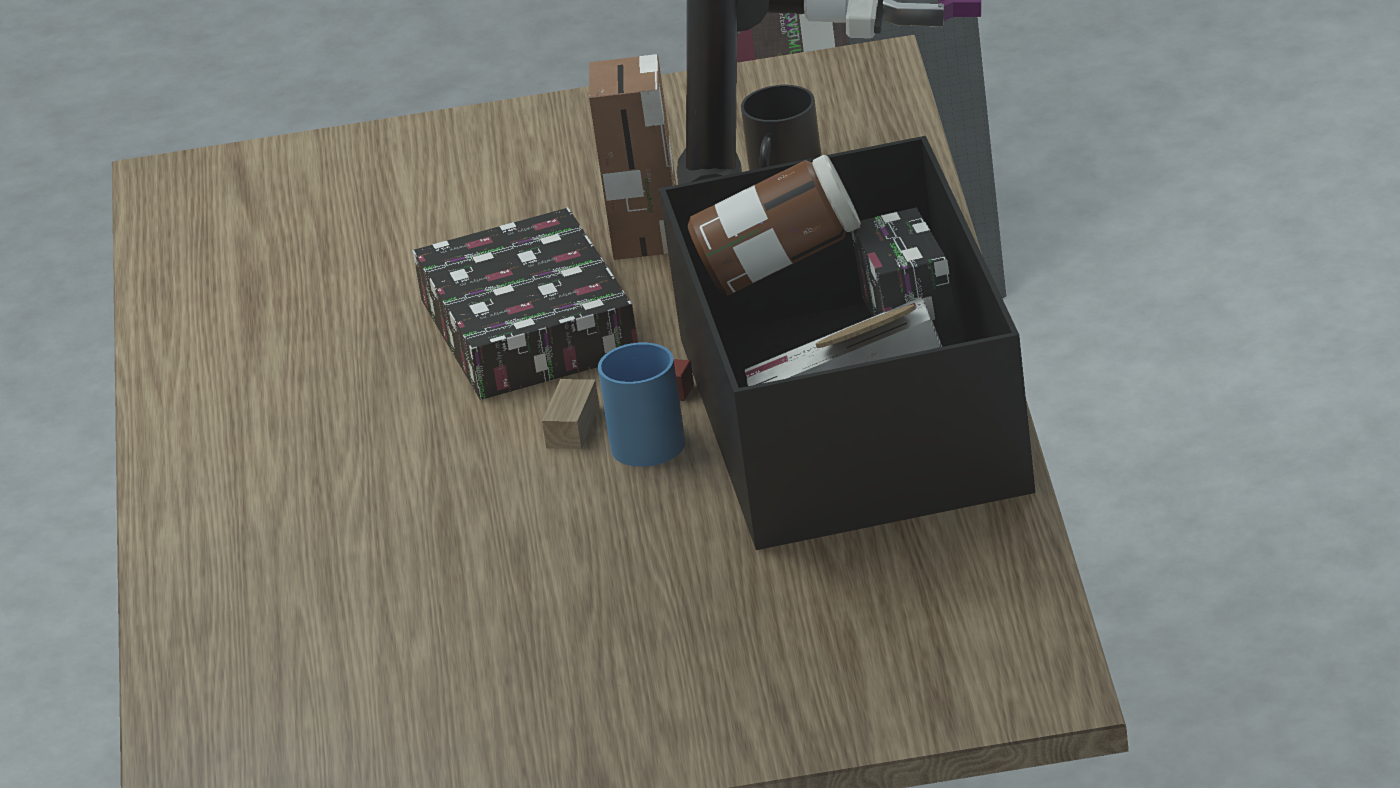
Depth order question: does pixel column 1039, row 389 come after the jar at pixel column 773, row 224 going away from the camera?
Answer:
Yes.
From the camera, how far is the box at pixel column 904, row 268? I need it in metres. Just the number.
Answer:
4.63
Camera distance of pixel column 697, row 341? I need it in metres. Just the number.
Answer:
4.71
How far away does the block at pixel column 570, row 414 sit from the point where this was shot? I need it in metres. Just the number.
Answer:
4.73
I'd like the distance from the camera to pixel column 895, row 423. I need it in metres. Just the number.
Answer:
4.51
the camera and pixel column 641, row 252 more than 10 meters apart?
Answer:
No.
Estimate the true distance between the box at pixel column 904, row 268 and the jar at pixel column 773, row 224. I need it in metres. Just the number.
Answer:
0.14
